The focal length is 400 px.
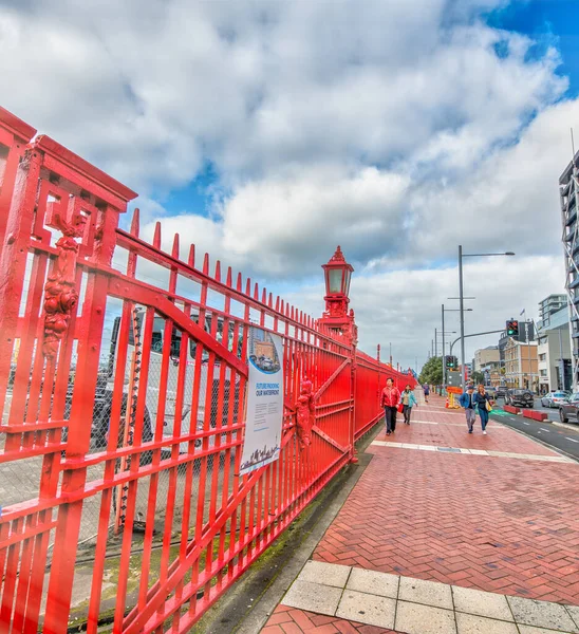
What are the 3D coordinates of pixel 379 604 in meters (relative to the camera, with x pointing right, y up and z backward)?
(0.64, -2.02, -2.80)

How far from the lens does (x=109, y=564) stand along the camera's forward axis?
361 cm

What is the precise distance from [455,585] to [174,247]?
3261mm

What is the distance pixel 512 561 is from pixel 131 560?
3460mm

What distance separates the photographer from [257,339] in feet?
10.1

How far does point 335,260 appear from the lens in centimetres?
724

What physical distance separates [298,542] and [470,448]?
7199 mm

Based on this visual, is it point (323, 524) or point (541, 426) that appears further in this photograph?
point (541, 426)

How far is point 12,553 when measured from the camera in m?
1.33

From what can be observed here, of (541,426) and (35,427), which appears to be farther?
(541,426)

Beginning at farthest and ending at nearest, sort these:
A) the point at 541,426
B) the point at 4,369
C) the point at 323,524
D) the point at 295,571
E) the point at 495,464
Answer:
the point at 541,426, the point at 495,464, the point at 323,524, the point at 295,571, the point at 4,369

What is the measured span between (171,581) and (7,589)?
0.97 meters

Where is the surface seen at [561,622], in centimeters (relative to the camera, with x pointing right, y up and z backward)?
(180, -203, -264)

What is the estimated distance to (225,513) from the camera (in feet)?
8.73

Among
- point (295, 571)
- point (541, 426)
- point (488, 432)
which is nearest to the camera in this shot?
point (295, 571)

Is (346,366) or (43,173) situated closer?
(43,173)

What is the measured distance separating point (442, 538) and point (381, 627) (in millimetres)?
1787

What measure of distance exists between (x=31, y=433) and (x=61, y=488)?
0.30 meters

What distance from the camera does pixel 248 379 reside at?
2.87m

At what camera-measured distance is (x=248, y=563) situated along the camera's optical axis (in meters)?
3.14

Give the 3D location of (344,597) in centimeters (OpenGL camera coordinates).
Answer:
(40, -203, -288)

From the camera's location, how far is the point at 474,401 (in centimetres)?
1230

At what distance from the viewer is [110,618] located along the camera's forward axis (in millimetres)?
2666
